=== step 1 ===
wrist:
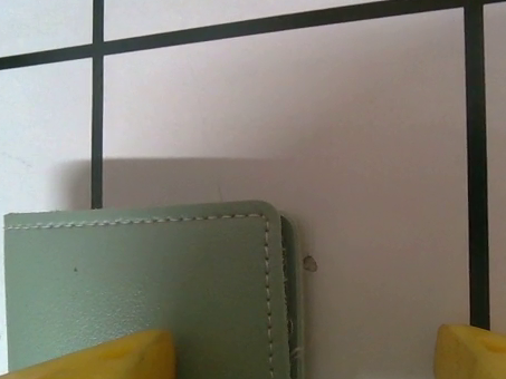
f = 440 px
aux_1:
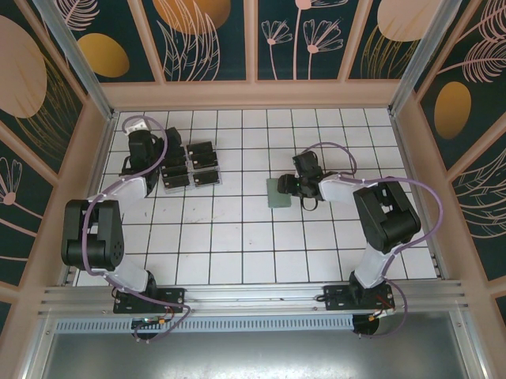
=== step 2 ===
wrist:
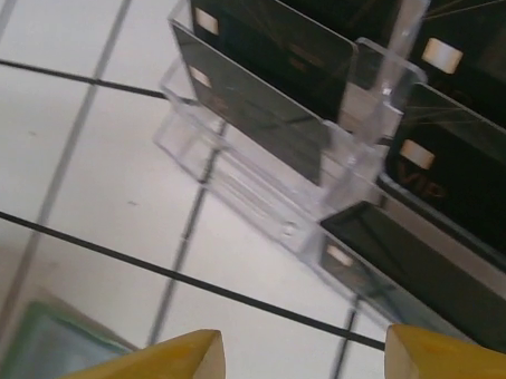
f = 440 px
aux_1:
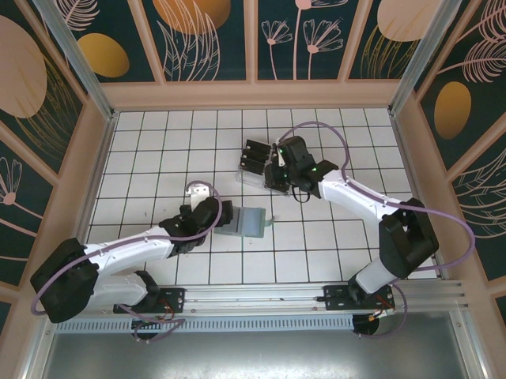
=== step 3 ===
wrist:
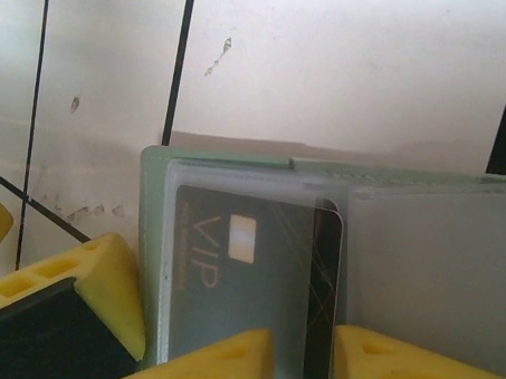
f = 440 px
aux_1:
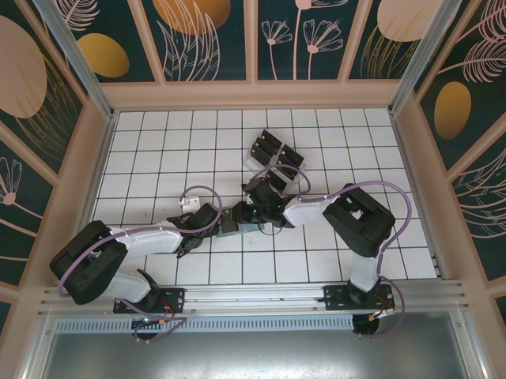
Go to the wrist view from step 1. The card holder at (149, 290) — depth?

99 mm

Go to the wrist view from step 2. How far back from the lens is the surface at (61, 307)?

269 mm

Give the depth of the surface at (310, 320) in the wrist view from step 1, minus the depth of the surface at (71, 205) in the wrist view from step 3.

-89 mm

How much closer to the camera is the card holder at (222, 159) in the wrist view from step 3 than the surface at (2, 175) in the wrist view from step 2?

186 mm

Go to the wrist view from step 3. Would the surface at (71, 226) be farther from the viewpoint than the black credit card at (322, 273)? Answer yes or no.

yes

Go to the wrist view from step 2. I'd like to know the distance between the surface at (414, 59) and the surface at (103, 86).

215 mm

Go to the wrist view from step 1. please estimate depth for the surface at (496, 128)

87 mm

